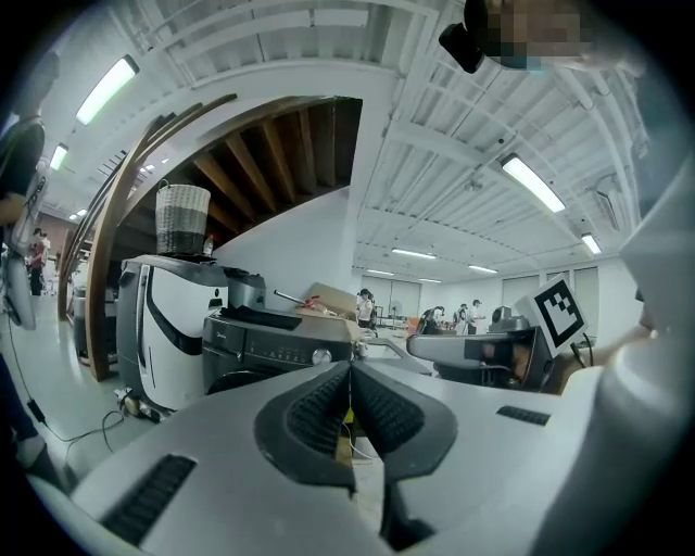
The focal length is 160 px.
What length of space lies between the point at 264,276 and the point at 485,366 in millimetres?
2160

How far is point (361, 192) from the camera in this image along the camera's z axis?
2017 millimetres

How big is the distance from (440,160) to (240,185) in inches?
84.97

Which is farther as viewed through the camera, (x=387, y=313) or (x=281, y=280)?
(x=387, y=313)

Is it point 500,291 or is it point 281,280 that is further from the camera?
point 500,291

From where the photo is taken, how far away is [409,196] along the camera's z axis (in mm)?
2263

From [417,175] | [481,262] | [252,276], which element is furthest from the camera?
[481,262]

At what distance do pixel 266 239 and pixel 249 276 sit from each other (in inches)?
26.91

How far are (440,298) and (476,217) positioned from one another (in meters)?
3.403

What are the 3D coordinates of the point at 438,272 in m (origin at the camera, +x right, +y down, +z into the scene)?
(2.926, -0.238, 4.879)

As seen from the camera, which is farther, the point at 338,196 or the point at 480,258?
the point at 480,258

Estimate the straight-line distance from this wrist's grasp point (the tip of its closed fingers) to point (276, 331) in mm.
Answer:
529

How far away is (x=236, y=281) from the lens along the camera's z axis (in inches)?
53.29

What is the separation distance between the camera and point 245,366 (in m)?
0.499

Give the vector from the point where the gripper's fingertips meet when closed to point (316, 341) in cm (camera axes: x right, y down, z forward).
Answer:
(-11.3, 16.0, 42.7)

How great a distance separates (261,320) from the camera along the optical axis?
63.1 cm

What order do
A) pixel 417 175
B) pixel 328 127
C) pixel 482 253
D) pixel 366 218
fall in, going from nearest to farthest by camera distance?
pixel 328 127
pixel 417 175
pixel 366 218
pixel 482 253

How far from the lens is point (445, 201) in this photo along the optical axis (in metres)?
2.170

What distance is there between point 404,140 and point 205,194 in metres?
1.605

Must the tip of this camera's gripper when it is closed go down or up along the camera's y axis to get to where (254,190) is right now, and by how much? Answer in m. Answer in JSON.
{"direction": "up", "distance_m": 0.976}

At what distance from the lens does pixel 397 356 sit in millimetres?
1418

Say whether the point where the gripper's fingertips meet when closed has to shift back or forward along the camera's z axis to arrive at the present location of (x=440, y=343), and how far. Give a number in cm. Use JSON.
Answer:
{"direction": "forward", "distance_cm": 2.5}

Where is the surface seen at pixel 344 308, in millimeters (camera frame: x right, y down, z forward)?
(-27, 340, 1861)

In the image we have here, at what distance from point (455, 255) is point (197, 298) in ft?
17.548

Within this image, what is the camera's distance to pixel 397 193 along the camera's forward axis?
2272 mm

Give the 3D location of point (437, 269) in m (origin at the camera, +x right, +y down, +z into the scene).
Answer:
(2.862, -0.305, 4.837)

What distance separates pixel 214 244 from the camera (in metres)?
1.753
